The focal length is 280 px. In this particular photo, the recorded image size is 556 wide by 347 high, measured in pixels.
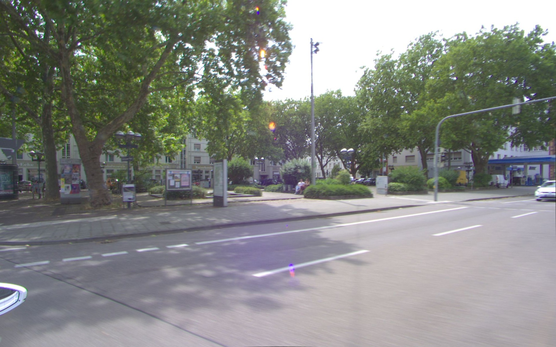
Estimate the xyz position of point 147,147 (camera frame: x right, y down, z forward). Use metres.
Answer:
(-11.99, -2.82, 26.12)

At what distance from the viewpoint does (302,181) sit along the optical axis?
26920 mm

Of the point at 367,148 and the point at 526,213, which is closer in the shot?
the point at 526,213

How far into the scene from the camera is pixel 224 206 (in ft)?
47.5

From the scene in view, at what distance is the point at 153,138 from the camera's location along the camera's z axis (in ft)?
72.6

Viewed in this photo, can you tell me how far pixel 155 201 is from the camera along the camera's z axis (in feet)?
59.1

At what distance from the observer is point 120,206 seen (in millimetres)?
15412

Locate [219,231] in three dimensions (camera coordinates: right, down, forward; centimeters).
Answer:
(-193, 166, 934)

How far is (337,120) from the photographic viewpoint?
57.0m

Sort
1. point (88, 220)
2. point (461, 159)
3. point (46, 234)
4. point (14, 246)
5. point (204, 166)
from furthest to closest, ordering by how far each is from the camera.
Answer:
point (204, 166) > point (461, 159) > point (88, 220) > point (46, 234) > point (14, 246)

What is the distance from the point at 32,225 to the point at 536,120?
4740 centimetres

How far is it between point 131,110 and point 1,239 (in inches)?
427

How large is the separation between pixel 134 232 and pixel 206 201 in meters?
9.44

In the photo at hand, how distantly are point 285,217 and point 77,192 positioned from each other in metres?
14.5

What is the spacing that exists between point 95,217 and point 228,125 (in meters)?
10.6

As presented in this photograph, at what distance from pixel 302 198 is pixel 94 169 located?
13.4m

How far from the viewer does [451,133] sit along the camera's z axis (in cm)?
3289

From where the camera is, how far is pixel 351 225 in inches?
407

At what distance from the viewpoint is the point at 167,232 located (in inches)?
352

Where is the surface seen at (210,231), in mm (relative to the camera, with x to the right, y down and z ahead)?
(-2213, 1655, 9272)

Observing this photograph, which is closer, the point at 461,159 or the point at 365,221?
the point at 365,221

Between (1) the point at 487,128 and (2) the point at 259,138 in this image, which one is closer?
(1) the point at 487,128

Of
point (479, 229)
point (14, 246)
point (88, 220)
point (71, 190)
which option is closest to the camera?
point (14, 246)
